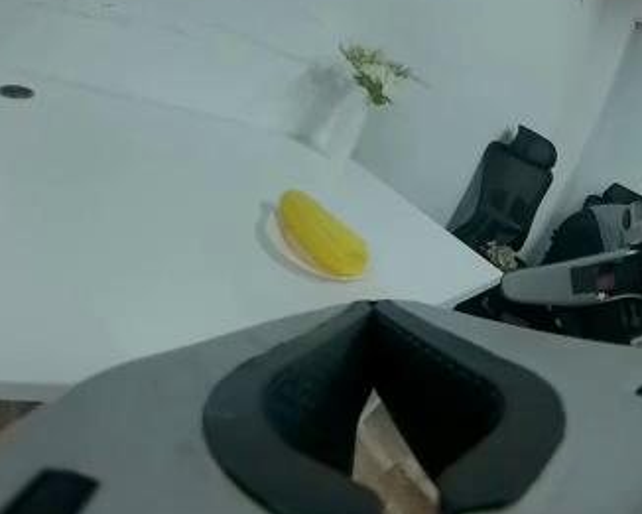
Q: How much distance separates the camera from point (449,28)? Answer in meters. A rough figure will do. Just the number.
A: 0.78
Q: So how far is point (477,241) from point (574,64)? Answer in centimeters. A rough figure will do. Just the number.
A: 163
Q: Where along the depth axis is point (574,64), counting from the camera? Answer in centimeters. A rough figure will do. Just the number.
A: 139
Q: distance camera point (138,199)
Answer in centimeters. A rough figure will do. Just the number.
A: 33
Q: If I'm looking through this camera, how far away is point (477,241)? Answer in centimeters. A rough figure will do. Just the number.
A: 150
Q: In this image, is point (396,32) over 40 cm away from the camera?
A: Yes
